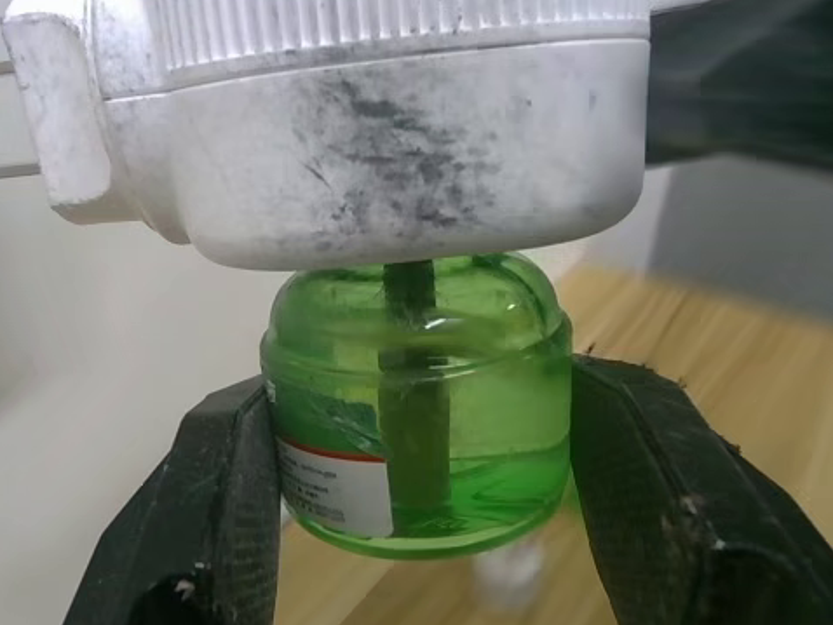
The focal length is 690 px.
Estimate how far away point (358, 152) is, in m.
0.06
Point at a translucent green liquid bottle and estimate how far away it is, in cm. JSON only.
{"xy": [419, 376], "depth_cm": 7.8}
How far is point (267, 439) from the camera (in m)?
0.09
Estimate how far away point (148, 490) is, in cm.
7.3
